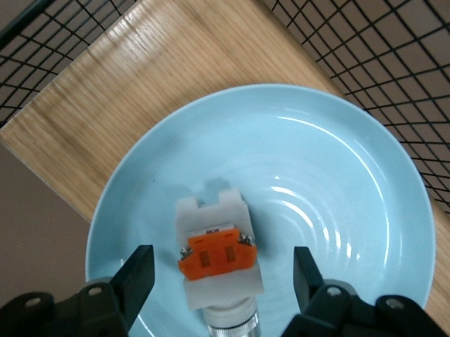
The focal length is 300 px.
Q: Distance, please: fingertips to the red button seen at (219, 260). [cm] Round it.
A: 3 cm
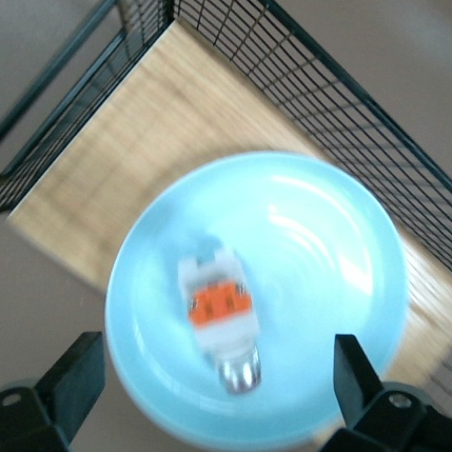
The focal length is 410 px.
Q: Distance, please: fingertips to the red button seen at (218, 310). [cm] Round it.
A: 6 cm
